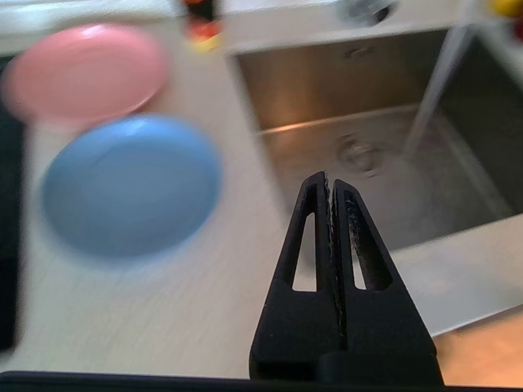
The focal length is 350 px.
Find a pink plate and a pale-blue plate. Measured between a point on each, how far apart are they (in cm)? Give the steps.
Pink plate: at (85, 70), depth ≈ 51.8 cm
Pale-blue plate: at (130, 182), depth ≈ 43.8 cm
Difference across the image ≈ 20.1 cm
Depth difference = 51.8 - 43.8 = 8.0 cm
Distance = √(difference across the image² + depth difference²) = √(20.1² + 8.0²) = 21.6 cm
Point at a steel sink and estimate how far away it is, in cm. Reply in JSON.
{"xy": [514, 136], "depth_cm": 65.4}
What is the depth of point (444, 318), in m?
0.383
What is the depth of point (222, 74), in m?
0.543
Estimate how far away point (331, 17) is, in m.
0.635
